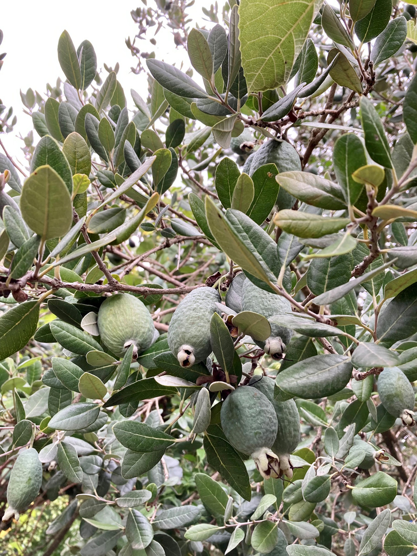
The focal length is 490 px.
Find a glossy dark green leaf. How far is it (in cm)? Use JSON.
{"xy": [226, 461], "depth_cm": 33.2}
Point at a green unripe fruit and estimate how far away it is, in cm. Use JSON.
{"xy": [283, 423], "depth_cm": 31.0}
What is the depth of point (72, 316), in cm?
35.2
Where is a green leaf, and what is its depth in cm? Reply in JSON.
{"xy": [231, 241], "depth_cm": 23.6}
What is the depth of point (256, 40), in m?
0.280
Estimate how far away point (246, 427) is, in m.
0.277
